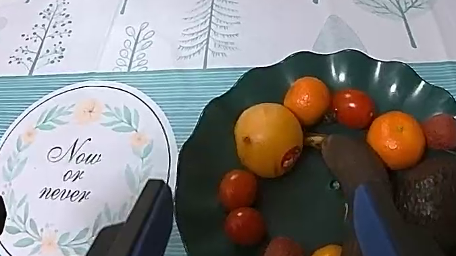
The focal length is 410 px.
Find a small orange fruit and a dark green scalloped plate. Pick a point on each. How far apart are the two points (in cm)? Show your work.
Small orange fruit: pixel (394, 135), depth ≈ 29.3 cm
Dark green scalloped plate: pixel (300, 205), depth ≈ 29.8 cm
Gap in the image plane ≈ 8.7 cm
Depth gap = 29.8 - 29.3 = 0.5 cm
Total distance = √(gap in the image plane² + depth gap²) = √(8.7² + 0.5²) = 8.7 cm
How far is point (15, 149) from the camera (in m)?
0.353
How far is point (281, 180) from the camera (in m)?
0.311
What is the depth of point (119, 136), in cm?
35.6
